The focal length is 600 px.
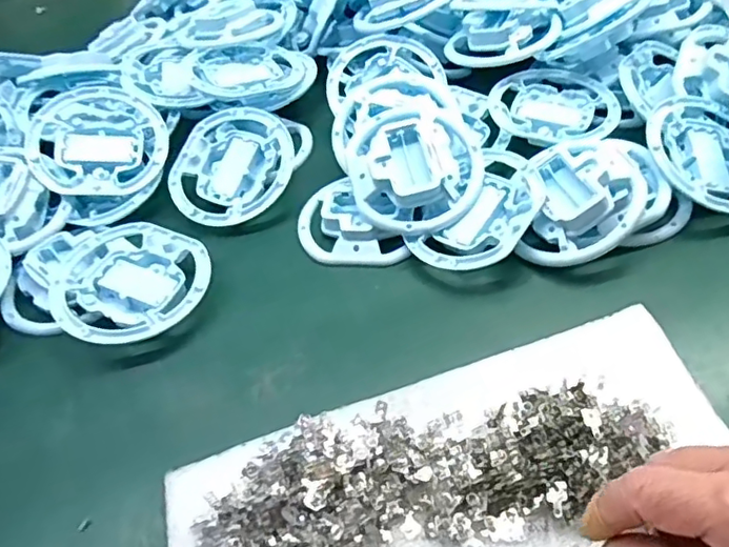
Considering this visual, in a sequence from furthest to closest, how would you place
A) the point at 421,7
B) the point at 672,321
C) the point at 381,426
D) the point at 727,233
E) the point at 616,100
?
the point at 421,7, the point at 616,100, the point at 727,233, the point at 672,321, the point at 381,426

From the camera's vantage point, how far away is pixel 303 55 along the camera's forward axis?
1.946 feet

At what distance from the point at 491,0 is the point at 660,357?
0.355m

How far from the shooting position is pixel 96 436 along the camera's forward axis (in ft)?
1.261

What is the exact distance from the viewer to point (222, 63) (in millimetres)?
584

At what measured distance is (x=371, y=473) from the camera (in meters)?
0.316

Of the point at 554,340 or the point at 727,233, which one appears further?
the point at 727,233

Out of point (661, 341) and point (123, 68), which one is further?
point (123, 68)

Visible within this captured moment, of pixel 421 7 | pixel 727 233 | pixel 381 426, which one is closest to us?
pixel 381 426

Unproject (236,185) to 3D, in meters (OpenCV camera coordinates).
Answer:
(-0.106, -0.073, 0.508)

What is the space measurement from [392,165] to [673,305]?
0.217 metres

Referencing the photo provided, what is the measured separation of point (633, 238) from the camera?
426mm

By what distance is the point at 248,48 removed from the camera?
0.603m

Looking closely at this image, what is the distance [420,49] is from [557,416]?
373 millimetres

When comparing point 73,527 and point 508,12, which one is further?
point 508,12

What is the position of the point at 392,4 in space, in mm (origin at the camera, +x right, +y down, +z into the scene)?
(28, -257, 575)

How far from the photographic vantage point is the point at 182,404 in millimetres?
389

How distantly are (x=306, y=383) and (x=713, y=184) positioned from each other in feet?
1.081

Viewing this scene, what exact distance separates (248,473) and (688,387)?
253mm

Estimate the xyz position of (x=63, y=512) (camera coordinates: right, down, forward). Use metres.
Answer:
(-0.171, 0.137, 0.356)

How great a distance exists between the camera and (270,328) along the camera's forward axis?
425 millimetres

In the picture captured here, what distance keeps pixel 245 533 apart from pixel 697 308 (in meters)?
0.310

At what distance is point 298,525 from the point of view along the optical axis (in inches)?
11.94
